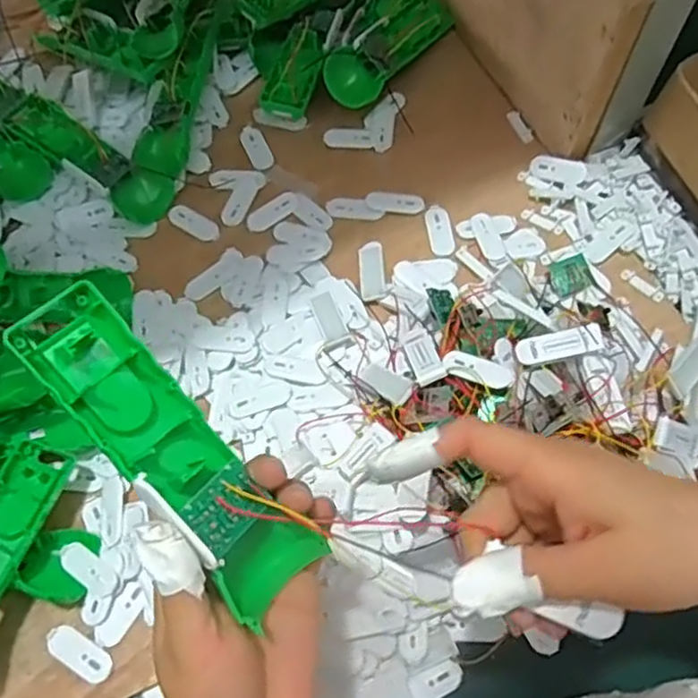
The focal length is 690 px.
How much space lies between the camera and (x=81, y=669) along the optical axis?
456mm

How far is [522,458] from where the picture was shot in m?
0.277

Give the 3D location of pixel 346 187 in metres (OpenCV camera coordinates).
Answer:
(-0.002, -0.140, 0.600)

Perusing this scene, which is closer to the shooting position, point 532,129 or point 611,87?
point 611,87

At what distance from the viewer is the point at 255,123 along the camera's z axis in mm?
619

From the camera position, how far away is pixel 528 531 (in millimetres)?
307

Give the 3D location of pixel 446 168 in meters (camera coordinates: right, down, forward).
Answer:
(0.085, -0.157, 0.603)

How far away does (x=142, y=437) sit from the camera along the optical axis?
0.297 meters

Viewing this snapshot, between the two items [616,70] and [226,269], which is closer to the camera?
[616,70]

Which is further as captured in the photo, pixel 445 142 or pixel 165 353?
pixel 445 142

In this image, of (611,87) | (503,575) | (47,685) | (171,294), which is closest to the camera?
(503,575)

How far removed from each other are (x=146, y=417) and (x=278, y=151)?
373 mm

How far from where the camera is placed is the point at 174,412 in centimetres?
30.6

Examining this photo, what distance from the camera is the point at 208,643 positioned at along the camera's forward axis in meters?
0.277

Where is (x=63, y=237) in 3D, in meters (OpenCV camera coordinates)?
(-0.237, -0.092, 0.574)

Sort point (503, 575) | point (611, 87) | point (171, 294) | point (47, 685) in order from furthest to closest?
point (171, 294) > point (611, 87) > point (47, 685) > point (503, 575)

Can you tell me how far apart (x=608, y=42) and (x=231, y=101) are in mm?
322

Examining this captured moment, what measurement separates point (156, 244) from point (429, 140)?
9.89 inches

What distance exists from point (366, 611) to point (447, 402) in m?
0.148

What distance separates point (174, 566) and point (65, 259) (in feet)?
1.223

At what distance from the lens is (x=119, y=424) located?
293 mm

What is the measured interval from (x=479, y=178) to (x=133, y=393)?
0.401 meters

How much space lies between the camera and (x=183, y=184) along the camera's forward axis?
1.929 feet
